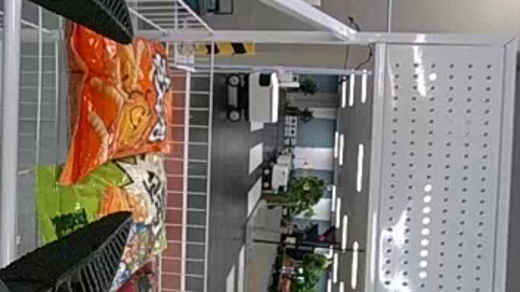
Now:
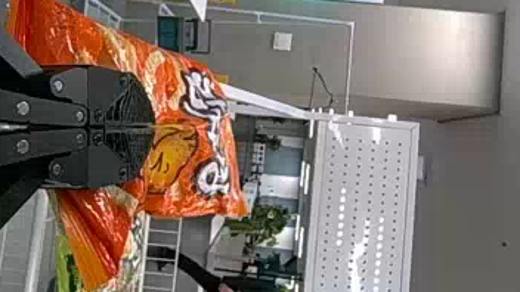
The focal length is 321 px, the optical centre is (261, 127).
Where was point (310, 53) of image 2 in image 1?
[344, 5]
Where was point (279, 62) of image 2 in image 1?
hidden
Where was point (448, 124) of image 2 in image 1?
hidden
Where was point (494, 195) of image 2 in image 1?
out of view
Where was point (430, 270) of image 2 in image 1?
hidden
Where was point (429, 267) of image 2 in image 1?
hidden
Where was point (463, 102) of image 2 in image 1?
out of view
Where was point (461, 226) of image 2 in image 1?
out of view
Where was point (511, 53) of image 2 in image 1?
out of view
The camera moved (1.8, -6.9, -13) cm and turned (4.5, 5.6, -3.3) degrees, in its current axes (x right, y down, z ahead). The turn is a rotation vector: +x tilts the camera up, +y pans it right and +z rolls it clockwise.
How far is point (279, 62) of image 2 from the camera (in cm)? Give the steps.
Match in image 1: hidden, so can't triangulate
Depth: about 227.7 cm
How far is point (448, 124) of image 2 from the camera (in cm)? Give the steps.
Match in image 1: hidden, so can't triangulate
Depth: about 279.6 cm
